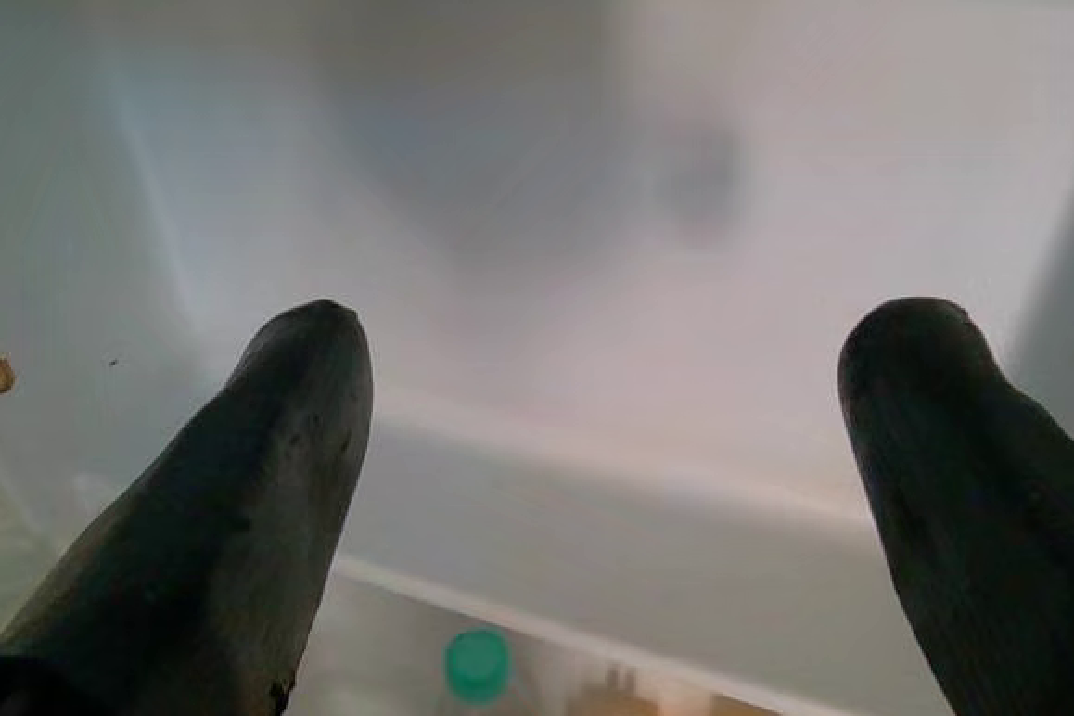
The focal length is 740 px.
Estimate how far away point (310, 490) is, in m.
0.076
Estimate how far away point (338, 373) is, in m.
0.086
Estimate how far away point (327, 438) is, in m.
0.081
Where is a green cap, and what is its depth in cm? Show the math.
Location: (477, 653)
Opposite edges: (446, 665), (509, 665)
Span in pixels = 509 - 446 = 63 px
Real span ~ 2.7 cm
Distance from the camera = focal length * real span / span in pixels = 740 * 2.7 / 63 = 31.7 cm
